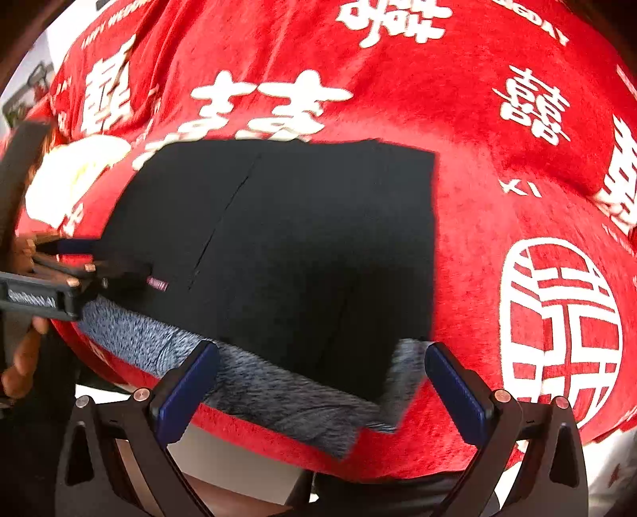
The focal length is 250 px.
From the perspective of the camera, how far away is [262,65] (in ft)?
1.08

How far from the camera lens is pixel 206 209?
6.05 inches

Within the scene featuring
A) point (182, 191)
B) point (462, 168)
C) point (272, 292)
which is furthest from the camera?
point (462, 168)

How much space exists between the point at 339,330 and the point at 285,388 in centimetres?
3.8

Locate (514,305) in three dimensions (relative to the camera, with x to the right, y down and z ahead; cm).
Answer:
(18.2, 3.3, 17.8)

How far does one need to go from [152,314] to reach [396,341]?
0.443 ft

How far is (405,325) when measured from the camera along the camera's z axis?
11.7 cm

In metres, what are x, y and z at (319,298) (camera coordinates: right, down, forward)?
(-0.001, 0.014, 0.123)

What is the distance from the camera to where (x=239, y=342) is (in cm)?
11.2

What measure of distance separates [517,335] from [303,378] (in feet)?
0.64

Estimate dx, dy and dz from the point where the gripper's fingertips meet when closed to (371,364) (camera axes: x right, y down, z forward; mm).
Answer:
(22, 8, -21)

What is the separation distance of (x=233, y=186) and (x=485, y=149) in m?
0.45

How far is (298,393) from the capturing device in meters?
0.10

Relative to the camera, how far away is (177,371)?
76 millimetres

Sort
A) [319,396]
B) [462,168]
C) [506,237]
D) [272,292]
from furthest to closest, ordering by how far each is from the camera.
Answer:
[462,168], [506,237], [272,292], [319,396]

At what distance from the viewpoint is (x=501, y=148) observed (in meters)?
0.34

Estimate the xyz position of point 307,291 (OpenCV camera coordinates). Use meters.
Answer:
(-0.007, 0.010, 0.125)

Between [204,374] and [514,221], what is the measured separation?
0.37 metres

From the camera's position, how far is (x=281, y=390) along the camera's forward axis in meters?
0.10

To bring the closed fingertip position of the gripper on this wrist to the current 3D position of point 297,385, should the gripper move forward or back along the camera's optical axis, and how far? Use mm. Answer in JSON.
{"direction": "back", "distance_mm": 27}

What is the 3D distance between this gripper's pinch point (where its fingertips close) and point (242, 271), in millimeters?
57

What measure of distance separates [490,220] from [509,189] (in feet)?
0.58

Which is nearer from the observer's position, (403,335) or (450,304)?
(403,335)

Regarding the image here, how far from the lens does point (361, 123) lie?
0.35m

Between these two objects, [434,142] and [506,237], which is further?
[434,142]

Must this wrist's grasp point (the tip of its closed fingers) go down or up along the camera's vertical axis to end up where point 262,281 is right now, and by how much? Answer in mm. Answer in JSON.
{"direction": "up", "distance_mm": 31}

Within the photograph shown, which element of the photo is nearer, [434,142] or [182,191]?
[182,191]
